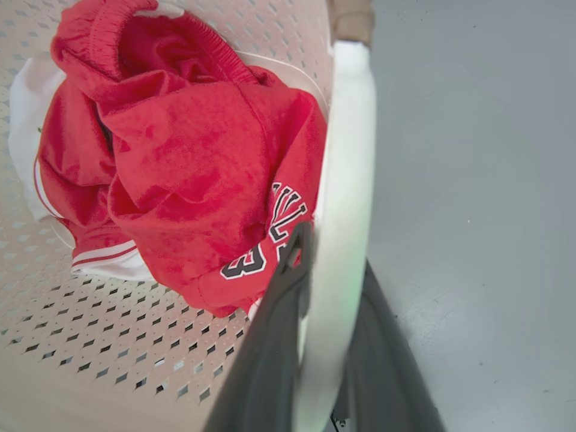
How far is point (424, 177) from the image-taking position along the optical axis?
0.444 meters

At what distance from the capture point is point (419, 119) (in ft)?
1.440

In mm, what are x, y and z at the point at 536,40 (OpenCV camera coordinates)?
(361, -257, 385)

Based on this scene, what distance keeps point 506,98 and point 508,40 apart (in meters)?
0.084

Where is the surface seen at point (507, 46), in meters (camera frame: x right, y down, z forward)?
(0.321, -0.250, 0.395)

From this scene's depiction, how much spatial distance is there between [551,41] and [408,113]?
22.5 cm

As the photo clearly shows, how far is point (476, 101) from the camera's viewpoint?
41.6 centimetres

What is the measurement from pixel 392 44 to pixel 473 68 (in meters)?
0.126

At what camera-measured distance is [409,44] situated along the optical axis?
0.428 meters

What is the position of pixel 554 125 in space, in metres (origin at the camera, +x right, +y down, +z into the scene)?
(0.393, -0.134, 0.392)

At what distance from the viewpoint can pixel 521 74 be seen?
1.298 feet

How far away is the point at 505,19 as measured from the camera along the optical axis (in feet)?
1.282

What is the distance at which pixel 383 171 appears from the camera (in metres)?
0.459

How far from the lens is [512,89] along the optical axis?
0.401 metres

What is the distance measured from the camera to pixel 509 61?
1.303 feet
